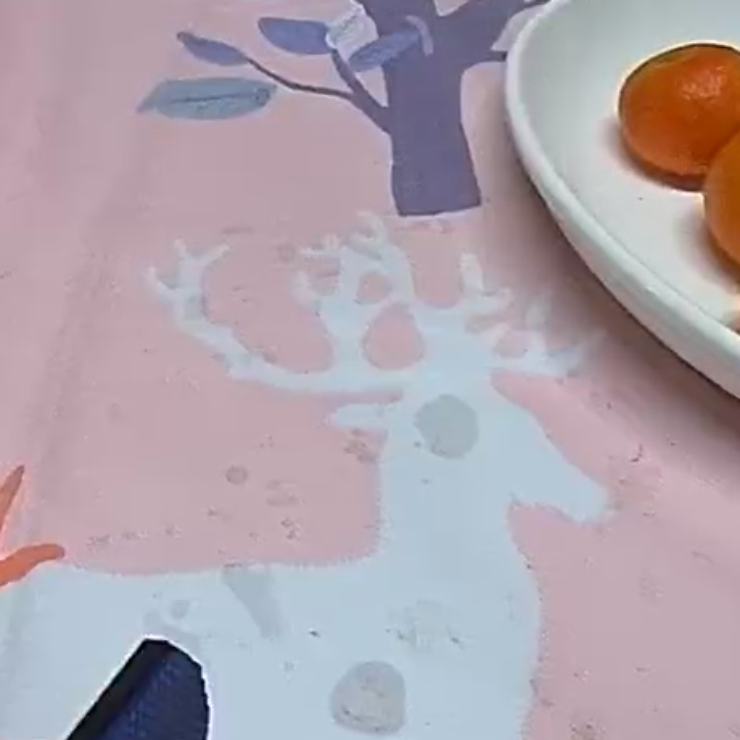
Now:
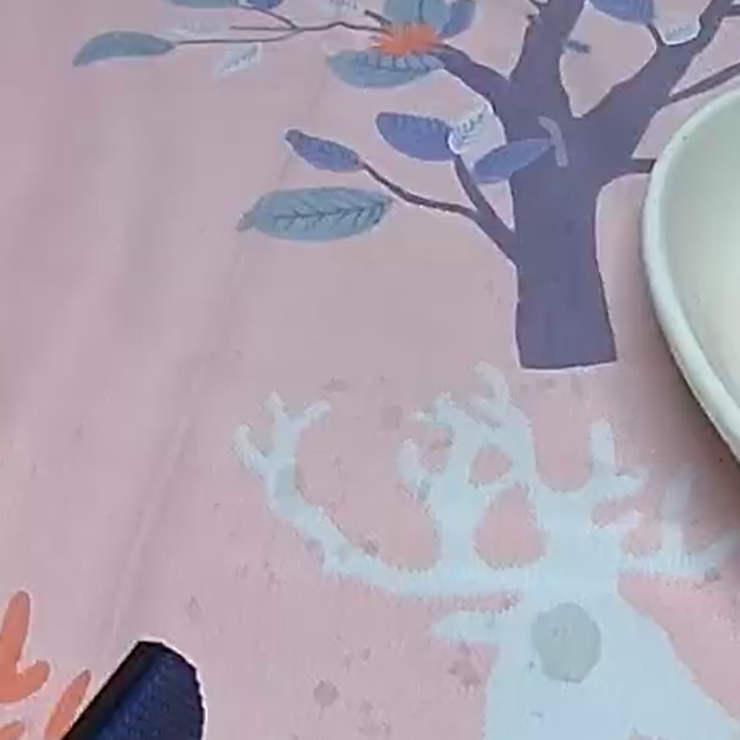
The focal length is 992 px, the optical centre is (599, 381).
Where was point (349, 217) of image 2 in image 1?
[238, 101]
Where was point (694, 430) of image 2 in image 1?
[552, 260]
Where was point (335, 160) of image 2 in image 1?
[222, 56]
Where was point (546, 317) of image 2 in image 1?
[418, 174]
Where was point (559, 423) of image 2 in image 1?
[432, 255]
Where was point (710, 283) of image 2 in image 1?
[563, 139]
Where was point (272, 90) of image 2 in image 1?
out of view
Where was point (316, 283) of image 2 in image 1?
[211, 152]
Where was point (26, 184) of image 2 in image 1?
out of view
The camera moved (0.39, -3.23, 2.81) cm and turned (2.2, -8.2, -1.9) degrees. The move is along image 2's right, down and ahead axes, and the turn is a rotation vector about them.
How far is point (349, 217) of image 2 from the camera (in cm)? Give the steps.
In image 1: (238, 101)
Lens distortion: too large to triangulate
Estimated depth ≈ 26.9 cm
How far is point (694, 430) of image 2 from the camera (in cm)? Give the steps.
In image 1: (552, 260)
Lens distortion: small
Without the rotation = (552, 260) rotated by (-2.2, 8.2, 1.9) degrees = (698, 299)
Disparity in y = 299 − 430 = -131 px
Pixels from centre = 299 − 381 = -82 px
Depth = (focal length × move down − pixels from centre × move ahead) / disparity = (992 × (-3.23) − (-82) × 2.81) / (-131) = (-3204.16 − (-230.42)) / (-131) = -2973.74 / (-131) = 22.7 cm
